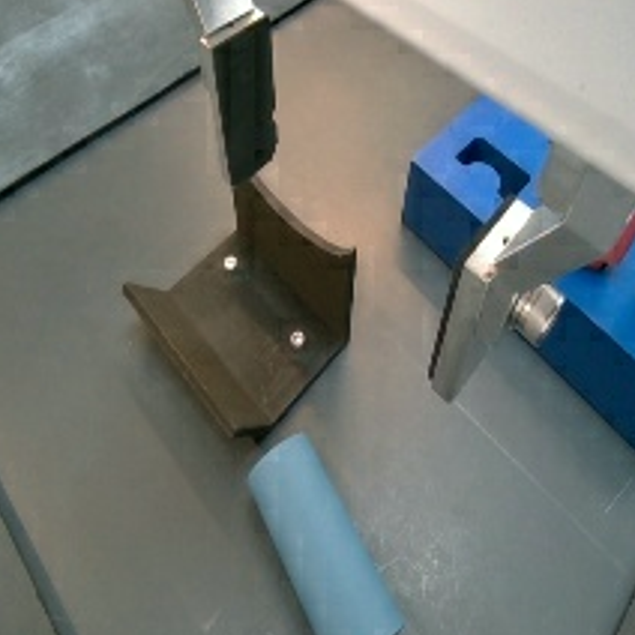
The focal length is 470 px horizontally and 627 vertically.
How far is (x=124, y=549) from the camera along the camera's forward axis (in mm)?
276

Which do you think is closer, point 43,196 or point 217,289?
point 217,289

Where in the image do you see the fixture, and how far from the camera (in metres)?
(256, 327), 0.341 metres

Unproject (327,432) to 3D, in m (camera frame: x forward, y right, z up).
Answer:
(0.312, 0.007, -0.058)

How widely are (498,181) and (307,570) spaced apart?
24.9 cm

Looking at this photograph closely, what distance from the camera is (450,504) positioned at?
289 millimetres

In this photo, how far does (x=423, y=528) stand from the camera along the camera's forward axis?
0.926 ft

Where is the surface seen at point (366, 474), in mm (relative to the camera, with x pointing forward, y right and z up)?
(299, 32, -76)

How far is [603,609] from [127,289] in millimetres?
331

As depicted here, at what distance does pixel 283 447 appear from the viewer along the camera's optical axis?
0.28 metres

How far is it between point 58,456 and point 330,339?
0.19 m

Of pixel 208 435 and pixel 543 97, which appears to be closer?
pixel 543 97

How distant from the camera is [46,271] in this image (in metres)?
0.37

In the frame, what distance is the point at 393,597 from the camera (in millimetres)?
264

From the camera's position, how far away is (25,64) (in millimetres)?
414

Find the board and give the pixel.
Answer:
[540, 292]

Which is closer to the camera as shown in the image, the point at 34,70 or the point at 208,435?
the point at 208,435

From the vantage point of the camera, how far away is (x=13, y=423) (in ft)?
1.03

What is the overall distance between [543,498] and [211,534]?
0.685ft
